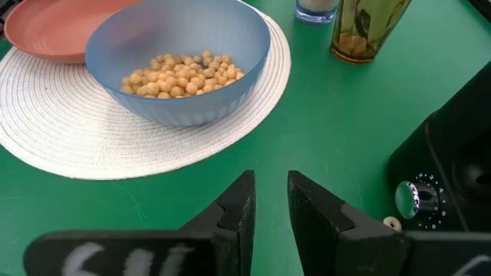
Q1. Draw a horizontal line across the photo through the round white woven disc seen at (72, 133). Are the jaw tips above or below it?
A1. below

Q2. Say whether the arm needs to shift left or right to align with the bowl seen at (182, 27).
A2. left

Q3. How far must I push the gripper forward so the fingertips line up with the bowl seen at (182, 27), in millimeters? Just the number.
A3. 235

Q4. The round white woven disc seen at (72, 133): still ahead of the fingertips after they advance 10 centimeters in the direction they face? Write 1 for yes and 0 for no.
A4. 1

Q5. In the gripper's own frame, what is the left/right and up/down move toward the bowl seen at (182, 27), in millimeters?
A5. left 89, up 78

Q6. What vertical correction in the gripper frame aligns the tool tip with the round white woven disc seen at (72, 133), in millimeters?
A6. down 29

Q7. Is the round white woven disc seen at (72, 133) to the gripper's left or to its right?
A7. left

